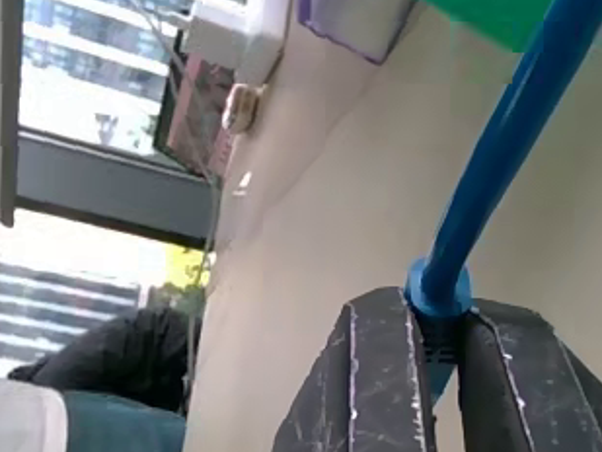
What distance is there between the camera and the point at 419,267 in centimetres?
9.2

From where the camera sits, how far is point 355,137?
0.41m

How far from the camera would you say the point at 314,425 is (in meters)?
0.07

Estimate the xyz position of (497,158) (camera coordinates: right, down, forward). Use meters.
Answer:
(0.019, -0.007, 0.075)

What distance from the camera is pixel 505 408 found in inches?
2.75

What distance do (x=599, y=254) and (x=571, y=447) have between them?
125 millimetres

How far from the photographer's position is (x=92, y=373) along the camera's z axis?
111.3 centimetres

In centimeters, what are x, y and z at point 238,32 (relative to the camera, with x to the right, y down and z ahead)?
(-4.3, -14.0, 58.7)

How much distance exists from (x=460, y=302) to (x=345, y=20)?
0.884ft

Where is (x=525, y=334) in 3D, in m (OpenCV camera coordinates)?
(0.025, 0.012, 0.082)

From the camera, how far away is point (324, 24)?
13.64 inches

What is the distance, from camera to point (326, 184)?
0.45m

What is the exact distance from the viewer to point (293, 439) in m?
0.07

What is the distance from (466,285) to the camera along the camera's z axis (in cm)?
9.2
